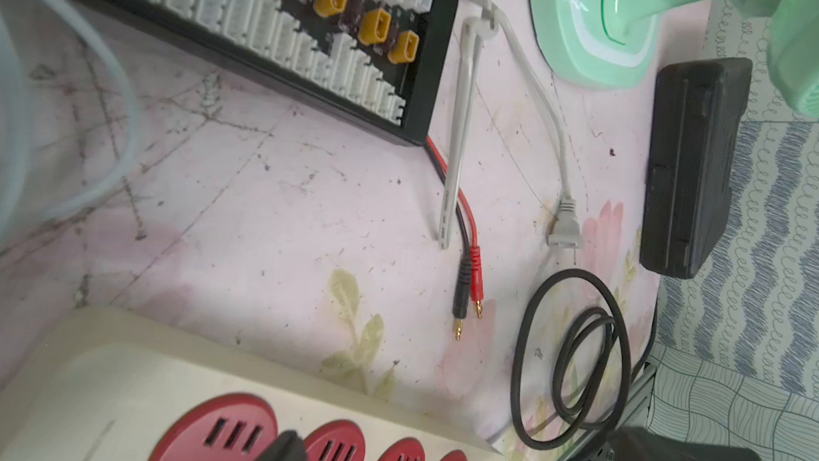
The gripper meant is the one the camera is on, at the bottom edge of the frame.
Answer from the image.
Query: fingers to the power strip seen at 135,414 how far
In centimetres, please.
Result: 8.9 centimetres.
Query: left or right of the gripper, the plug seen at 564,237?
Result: Right.
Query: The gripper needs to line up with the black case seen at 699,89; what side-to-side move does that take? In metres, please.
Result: Right by 0.248 metres.
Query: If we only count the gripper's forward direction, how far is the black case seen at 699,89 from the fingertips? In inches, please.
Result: 14.3 inches.
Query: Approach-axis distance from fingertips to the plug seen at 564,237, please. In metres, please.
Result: 0.208 metres.
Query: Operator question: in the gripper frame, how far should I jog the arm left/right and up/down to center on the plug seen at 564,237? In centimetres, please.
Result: Right by 8.0 centimetres; down by 5.5 centimetres.
